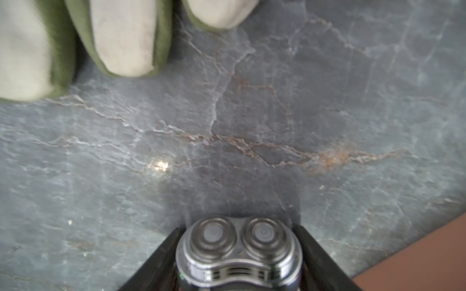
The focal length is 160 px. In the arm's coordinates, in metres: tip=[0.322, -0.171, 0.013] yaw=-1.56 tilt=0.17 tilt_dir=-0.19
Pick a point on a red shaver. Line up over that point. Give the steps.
Red shaver: pixel (238, 251)
Spot straight below the gripper: (235, 234)
Gap right in the picture ≈ 0.001 m
Gap up in the picture ≈ 0.015 m, ignoring height (the point only appears below the landing spot because of the viewpoint)
Picture right, in the arm's axes = (cos(yaw), sin(yaw)) = (cos(-1.56), sin(-1.56)) = (0.011, -1.000)
Picture up, in the arm's axes = (-sin(yaw), cos(yaw)) = (1.000, 0.011)
Move = gap right × picture right + gap up × picture up = 0.001 × (0.011, -1.000) + 0.015 × (1.000, 0.011) = (0.015, -0.001) m
New position = tip + move = (0.322, -0.171) + (0.015, -0.001) = (0.337, -0.172) m
Distance to move = √(0.015² + (-0.001)²) = 0.015 m
Lined up already (within 0.02 m)? 0.015 < 0.02, so yes
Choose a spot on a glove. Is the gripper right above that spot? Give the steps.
Glove: pixel (126, 38)
Spot straight below the gripper: (235, 234)
Gap right in the picture ≈ -0.036 m
Gap up in the picture ≈ 0.092 m
Picture right, in the arm's axes = (cos(yaw), sin(yaw)) = (cos(-1.56), sin(-1.56)) = (0.011, -1.000)
Picture up, in the arm's axes = (-sin(yaw), cos(yaw)) = (1.000, 0.011)
Move = gap right × picture right + gap up × picture up = -0.036 × (0.011, -1.000) + 0.092 × (1.000, 0.011) = (0.092, 0.037) m
New position = tip + move = (0.322, -0.171) + (0.092, 0.037) = (0.414, -0.134) m
Distance to move = √(0.092² + 0.037²) = 0.099 m
Lined up (within 0.02 m)? 0.099 ≥ 0.02, so no
